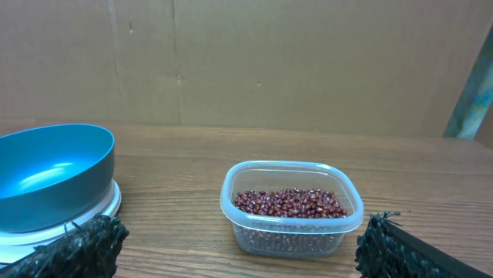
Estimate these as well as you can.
Is the blue bowl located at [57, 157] on the gripper's right or left side? Answer: left
With respect to the gripper, is the scale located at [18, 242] located on the left or on the right? Answer: left
Ignoring left-right and up-down, how far ahead of the fingers along the approach axis is the scale? No need to be exact. Answer: 12 cm
In the wrist cam view, is the scale up or down from where the gripper points, and by how much? No need to be exact. Answer: 14 cm down
If we only count the gripper's forward direction, how far is the blue bowl from the fingertips? No need to be exact. Answer: 25 cm
